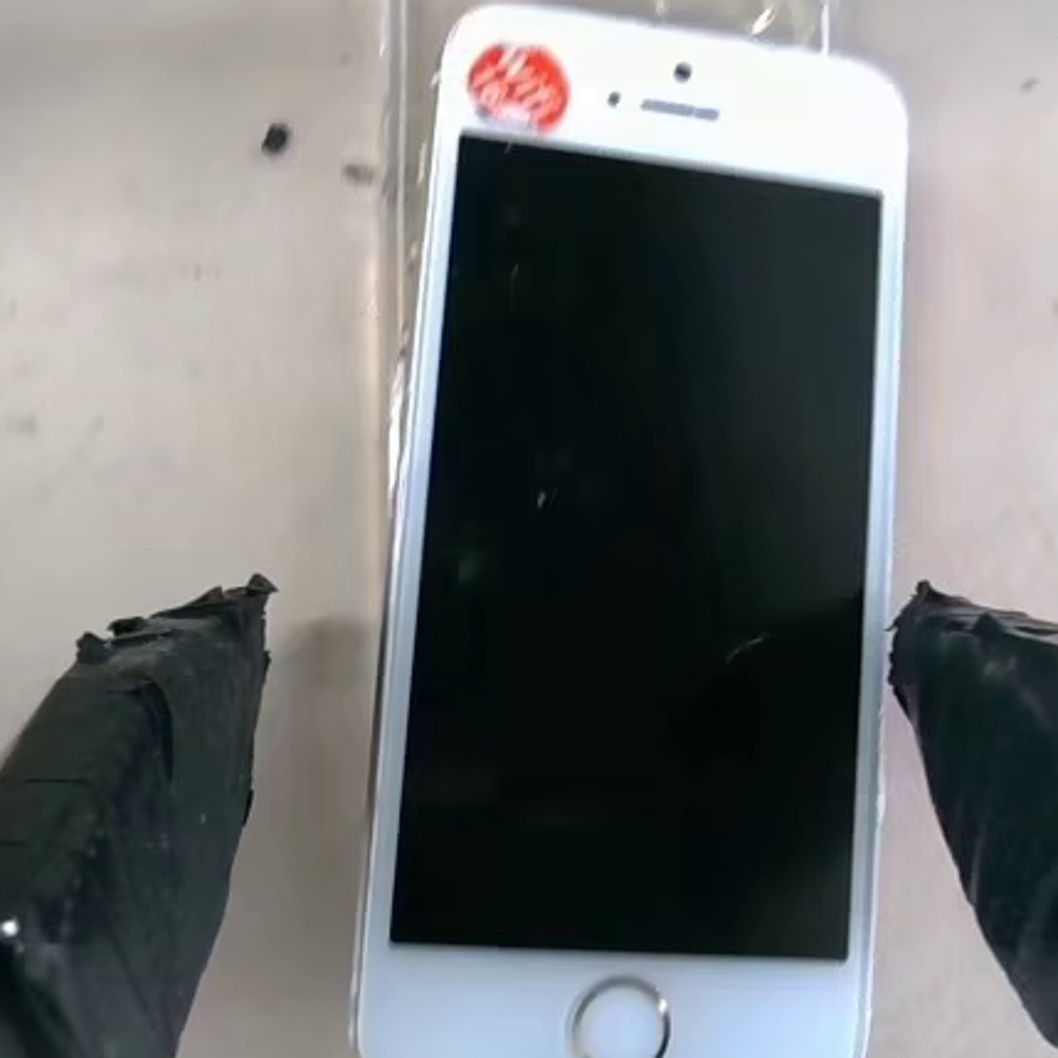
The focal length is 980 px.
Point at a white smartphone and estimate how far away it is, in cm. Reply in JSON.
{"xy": [644, 558], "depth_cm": 10.5}
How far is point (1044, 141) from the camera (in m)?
0.131
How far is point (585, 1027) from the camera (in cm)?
9.9
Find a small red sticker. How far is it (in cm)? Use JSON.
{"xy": [514, 85], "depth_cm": 10.6}
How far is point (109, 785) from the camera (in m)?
0.063
